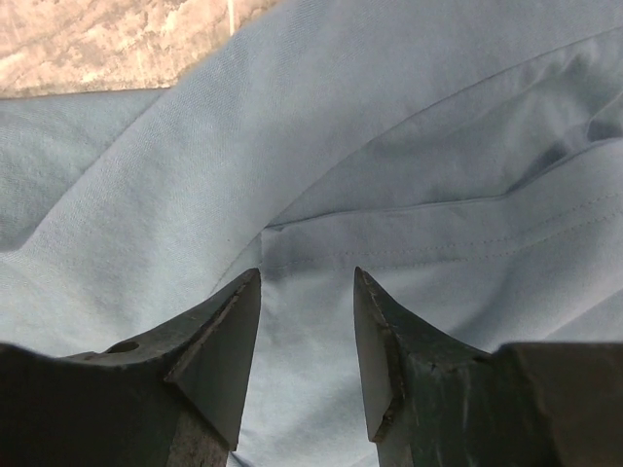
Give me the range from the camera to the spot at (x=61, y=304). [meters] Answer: 0.16 m
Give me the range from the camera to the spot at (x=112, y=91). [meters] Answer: 0.14 m
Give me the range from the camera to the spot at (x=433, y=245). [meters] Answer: 0.17 m
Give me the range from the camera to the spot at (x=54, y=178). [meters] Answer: 0.14 m
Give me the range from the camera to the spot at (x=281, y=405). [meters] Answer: 0.20 m
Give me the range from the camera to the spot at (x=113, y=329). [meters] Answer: 0.17 m
